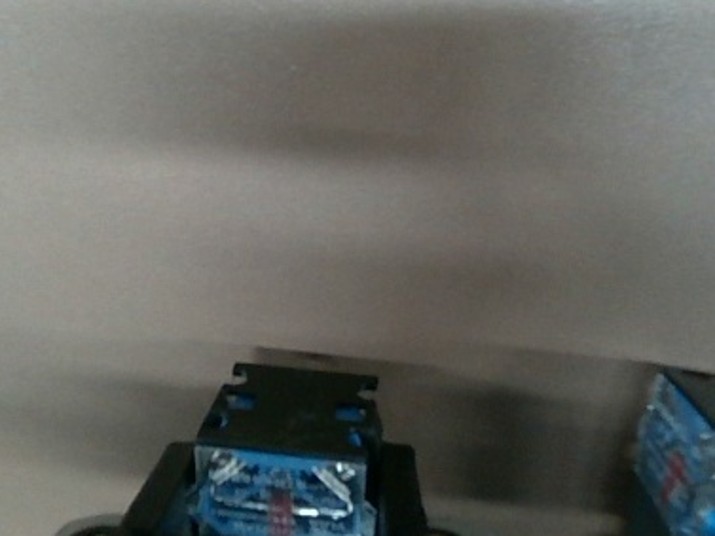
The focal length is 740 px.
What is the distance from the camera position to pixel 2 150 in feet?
0.544

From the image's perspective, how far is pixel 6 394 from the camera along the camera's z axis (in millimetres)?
186

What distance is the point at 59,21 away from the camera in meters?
0.155

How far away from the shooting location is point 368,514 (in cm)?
14.6

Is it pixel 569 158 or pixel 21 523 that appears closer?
pixel 569 158

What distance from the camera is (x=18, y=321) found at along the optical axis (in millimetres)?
179

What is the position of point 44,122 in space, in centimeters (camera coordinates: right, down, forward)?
(-7.1, -3.3, 16.3)

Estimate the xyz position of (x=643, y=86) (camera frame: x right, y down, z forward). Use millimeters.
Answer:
(57, -37, 146)

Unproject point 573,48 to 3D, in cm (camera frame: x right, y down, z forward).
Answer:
(4.3, -4.4, 14.5)

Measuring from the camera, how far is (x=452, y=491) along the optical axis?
7.04 inches

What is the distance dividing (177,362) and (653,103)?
0.121 meters

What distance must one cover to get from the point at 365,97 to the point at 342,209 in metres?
0.025

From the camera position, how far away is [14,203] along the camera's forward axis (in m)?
0.170

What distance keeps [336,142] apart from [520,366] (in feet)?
0.212

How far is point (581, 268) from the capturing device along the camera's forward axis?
159 millimetres

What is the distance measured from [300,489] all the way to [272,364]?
0.125 ft

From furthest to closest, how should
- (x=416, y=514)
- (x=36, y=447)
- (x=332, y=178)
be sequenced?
(x=36, y=447) → (x=332, y=178) → (x=416, y=514)

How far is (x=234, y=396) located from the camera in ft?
0.512

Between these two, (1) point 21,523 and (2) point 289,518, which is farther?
(1) point 21,523

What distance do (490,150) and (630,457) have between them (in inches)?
3.07

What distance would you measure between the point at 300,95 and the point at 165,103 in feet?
0.099

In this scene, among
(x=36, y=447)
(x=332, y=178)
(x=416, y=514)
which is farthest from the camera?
(x=36, y=447)

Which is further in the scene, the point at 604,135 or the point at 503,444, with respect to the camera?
the point at 503,444
